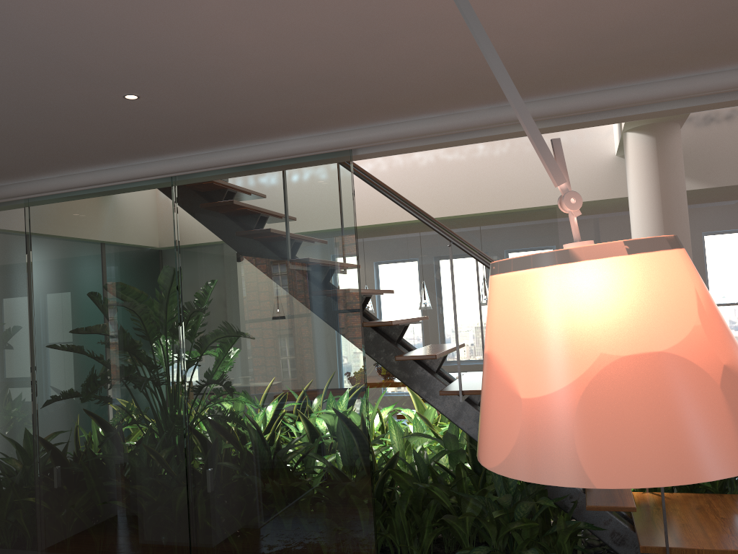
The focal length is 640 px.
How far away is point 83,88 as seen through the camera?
6.77 feet

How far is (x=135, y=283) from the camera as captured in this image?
3.15m

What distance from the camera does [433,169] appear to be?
5.08 metres

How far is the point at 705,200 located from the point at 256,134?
393 centimetres

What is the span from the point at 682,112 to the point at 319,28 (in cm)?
159

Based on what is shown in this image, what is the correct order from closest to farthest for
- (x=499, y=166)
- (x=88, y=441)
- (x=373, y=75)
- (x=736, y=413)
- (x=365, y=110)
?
(x=736, y=413)
(x=373, y=75)
(x=365, y=110)
(x=88, y=441)
(x=499, y=166)

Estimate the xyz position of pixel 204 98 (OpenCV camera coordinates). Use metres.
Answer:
(-0.57, -0.62, 2.23)

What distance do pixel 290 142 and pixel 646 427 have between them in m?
2.38

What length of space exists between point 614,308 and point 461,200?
14.5ft

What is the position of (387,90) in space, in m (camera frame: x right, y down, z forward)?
(0.07, -0.66, 2.27)

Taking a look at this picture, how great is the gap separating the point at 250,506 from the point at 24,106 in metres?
1.90

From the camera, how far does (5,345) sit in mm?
3438

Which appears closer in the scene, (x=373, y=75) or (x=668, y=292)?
(x=668, y=292)

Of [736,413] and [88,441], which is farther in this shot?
[88,441]

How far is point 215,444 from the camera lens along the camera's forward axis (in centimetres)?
298

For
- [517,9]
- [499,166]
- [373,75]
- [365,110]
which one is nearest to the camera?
[517,9]

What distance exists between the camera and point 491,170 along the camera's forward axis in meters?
4.93

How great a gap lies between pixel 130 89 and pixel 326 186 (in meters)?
0.98

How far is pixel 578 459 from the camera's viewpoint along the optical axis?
0.64 m

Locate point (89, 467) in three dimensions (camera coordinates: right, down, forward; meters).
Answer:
(-1.40, 0.95, 3.20)

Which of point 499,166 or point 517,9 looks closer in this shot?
point 517,9

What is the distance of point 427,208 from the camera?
5087 millimetres

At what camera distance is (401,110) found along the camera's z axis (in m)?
2.52
